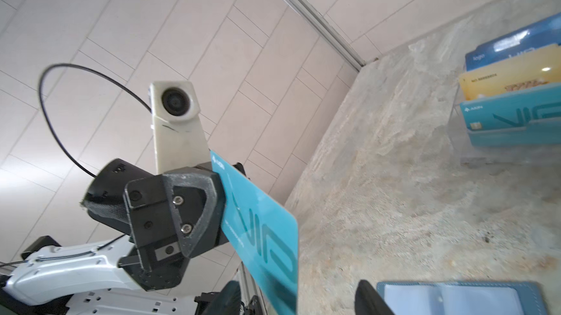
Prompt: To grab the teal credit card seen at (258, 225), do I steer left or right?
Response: left

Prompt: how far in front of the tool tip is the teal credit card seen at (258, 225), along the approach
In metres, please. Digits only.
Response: 0.014

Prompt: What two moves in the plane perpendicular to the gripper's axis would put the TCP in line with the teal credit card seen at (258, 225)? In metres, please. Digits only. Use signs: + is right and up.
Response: -0.014, 0.023

